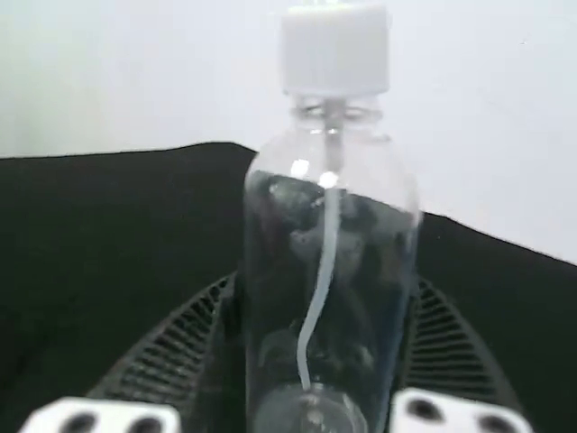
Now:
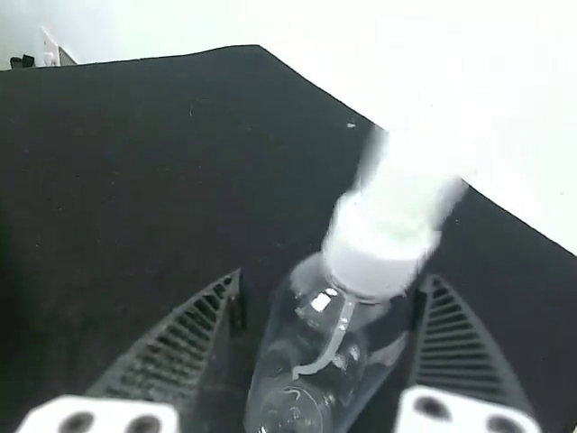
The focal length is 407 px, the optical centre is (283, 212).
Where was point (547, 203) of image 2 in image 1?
[555, 230]
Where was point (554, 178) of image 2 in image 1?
[554, 202]
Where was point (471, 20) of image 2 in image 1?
[431, 75]
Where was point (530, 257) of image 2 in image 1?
[557, 278]
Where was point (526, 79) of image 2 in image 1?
[497, 114]
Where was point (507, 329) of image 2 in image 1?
[561, 344]
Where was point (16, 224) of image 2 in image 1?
out of view
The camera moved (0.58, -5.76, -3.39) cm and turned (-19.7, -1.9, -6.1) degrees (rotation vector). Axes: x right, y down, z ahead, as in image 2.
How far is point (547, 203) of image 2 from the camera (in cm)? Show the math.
Match in image 1: (555, 230)
Lens distortion: small
Corrected for the turn = (555, 230) rotated by (19.7, 1.9, 6.1) degrees = (589, 117)
Parallax in y = 117 - 203 = -86 px
Pixels from centre = 117 - 212 = -95 px
Depth = (focal length * move down - pixels from centre * move ahead) / parallax = (407 * (-5.76) - (-95) * (-3.39)) / (-86) = (-2344.32 - 322.05) / (-86) = -2666.37 / (-86) = 31.0 cm
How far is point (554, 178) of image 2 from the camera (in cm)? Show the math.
Match in image 1: (554, 202)
Lens distortion: small
Corrected for the turn = (554, 202) rotated by (19.7, 1.9, 6.1) degrees = (598, 87)
Parallax in y = 87 - 178 = -91 px
Pixels from centre = 87 - 212 = -125 px
Depth = (focal length * move down - pixels from centre * move ahead) / parallax = (407 * (-5.76) - (-125) * (-3.39)) / (-91) = (-2344.32 - 423.75) / (-91) = -2768.07 / (-91) = 30.4 cm
